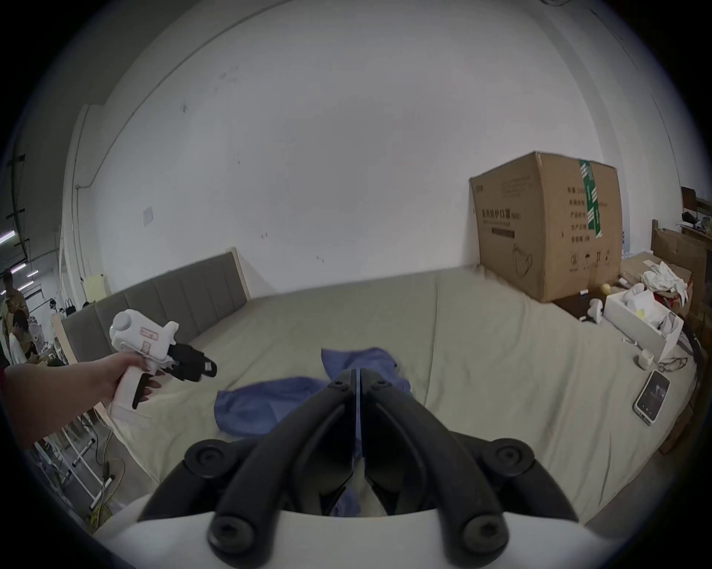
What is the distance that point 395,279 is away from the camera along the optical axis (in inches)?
43.86

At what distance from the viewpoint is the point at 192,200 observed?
1.225m

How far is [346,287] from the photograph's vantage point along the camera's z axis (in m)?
1.150

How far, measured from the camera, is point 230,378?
492 mm

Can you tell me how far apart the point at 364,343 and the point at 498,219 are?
79.0 cm

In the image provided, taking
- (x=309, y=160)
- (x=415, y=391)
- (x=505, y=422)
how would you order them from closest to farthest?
(x=505, y=422), (x=415, y=391), (x=309, y=160)

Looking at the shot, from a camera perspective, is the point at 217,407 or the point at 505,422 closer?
the point at 505,422

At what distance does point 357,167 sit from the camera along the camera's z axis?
3.410 feet

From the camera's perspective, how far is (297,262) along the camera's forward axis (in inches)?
49.44

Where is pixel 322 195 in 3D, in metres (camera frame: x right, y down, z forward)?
(-0.187, -0.504, 1.113)

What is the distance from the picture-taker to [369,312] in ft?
2.508

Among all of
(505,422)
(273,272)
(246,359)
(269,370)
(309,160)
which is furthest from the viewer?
(273,272)

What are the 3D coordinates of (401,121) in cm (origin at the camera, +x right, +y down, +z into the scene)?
(25.3, -90.0, 91.6)

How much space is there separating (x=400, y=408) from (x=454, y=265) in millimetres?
1199

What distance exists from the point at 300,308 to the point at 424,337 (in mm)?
607

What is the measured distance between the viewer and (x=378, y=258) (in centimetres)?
117.7

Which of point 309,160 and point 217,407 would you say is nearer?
point 217,407

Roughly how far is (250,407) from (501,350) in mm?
585

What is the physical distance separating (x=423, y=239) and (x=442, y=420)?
98.0cm

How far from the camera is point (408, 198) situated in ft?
3.453

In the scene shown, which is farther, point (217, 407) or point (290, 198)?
point (290, 198)

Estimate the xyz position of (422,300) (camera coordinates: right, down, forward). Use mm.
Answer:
(254, 60, 768)

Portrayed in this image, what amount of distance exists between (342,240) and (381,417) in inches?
45.22
